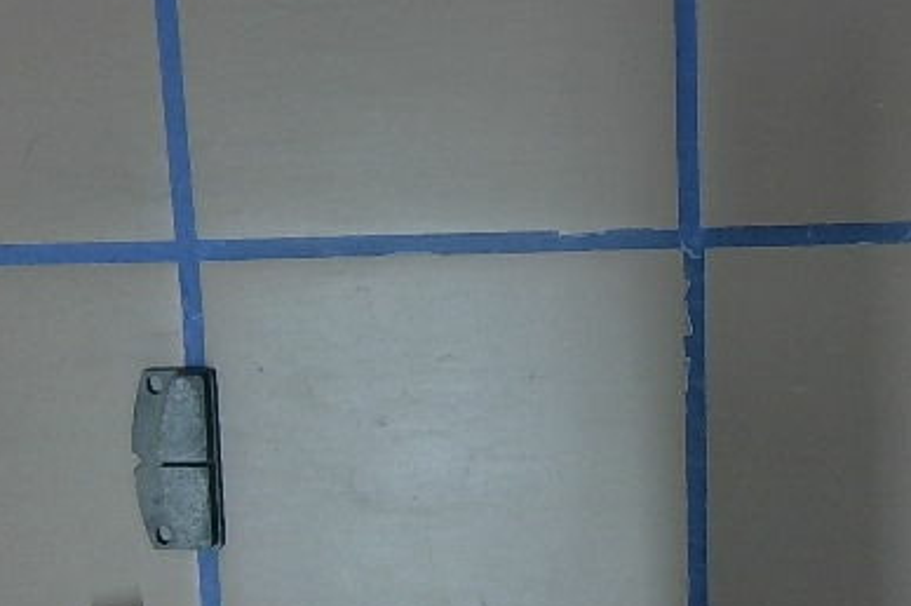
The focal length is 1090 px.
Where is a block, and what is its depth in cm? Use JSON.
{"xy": [177, 459], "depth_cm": 52.3}
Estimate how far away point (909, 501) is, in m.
0.533
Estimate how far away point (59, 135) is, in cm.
51.2
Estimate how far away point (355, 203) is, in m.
0.516
